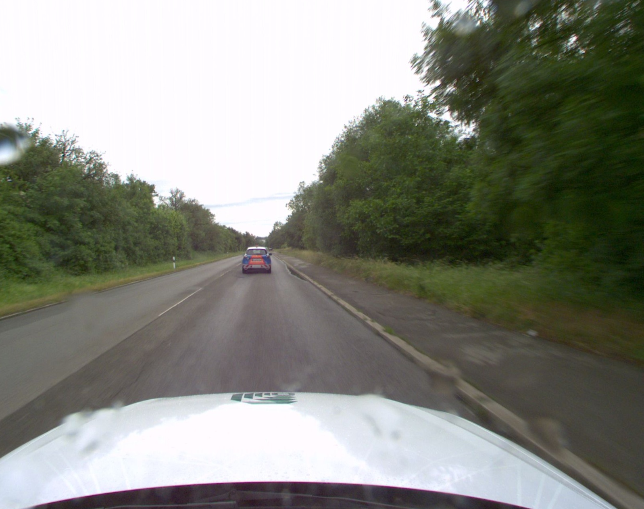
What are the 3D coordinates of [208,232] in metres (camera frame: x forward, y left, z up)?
(68.42, 21.00, 3.93)

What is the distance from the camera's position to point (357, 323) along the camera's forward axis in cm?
771

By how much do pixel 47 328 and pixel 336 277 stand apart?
12.3m

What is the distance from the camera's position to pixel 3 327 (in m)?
7.40

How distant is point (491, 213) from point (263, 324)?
454 centimetres

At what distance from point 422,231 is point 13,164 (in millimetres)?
27531

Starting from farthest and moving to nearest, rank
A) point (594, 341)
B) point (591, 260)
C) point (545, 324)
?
point (591, 260), point (545, 324), point (594, 341)

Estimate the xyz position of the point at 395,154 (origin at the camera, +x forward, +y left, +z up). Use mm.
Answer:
(18712, -3180, 4554)

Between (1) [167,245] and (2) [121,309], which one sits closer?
(2) [121,309]

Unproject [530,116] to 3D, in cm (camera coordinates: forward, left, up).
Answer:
(548, -259, 175)

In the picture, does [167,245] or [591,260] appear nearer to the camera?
[591,260]

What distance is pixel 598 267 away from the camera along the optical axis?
623 centimetres

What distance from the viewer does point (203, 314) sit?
845 centimetres

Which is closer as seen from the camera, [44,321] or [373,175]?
[44,321]

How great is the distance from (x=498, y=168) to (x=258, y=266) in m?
16.6

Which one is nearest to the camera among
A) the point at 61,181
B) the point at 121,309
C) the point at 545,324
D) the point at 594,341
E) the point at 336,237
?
the point at 594,341

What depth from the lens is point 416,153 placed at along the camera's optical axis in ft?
58.8

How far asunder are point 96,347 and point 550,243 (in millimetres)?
11747

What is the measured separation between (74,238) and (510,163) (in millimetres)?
24071

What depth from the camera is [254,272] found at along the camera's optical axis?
22111 millimetres

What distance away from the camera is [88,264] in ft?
70.0

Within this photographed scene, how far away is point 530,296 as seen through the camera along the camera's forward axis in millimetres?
7217

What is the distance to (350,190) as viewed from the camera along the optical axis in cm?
2024
